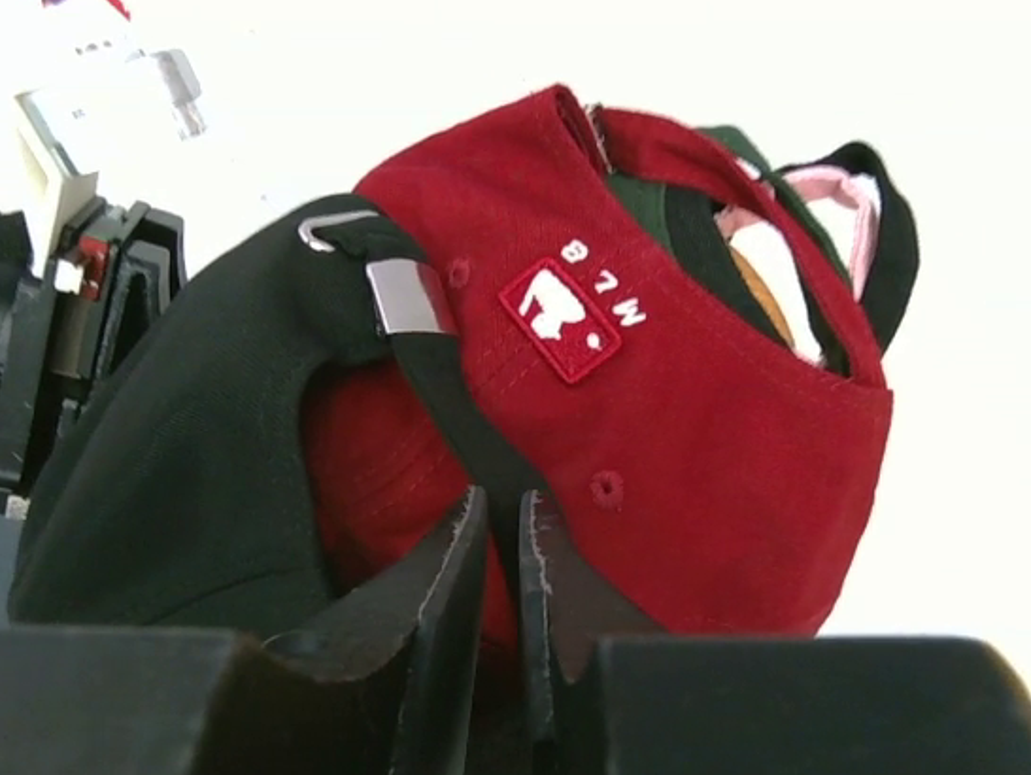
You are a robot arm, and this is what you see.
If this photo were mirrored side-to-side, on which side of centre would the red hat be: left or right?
Left.

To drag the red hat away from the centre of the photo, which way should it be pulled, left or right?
Right.

